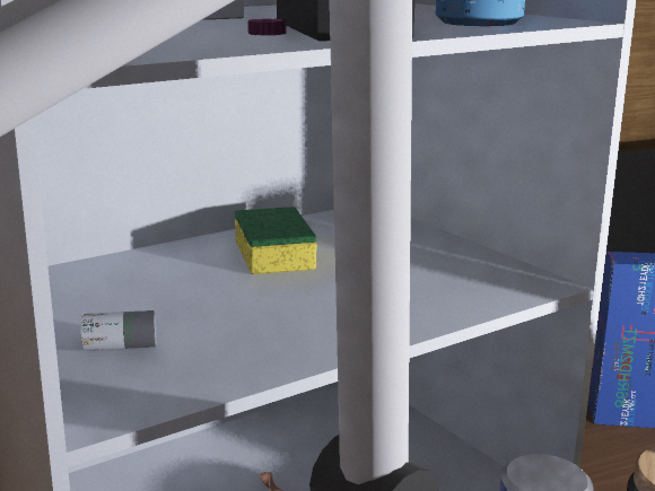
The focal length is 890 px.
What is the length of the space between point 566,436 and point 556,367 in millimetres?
63

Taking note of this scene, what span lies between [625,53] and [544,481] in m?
0.325

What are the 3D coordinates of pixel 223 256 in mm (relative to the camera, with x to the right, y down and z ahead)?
(-95, 10, 806)

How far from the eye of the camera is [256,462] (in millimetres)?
874

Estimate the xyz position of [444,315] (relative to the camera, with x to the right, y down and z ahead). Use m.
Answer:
(0.090, 0.054, 0.689)

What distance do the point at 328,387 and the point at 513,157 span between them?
366 mm

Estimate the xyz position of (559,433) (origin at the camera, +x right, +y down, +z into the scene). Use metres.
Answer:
(0.207, 0.168, 0.806)

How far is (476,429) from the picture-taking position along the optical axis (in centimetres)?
90.0

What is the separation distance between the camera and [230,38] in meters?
0.574

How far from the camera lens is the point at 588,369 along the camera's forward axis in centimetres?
77.1

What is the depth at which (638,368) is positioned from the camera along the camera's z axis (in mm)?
944

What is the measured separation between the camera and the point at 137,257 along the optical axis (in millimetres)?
801

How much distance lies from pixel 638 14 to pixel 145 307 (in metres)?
1.215

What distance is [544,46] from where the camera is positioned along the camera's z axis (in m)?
0.738

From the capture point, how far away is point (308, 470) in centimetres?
86.3

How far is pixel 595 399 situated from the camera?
969 millimetres
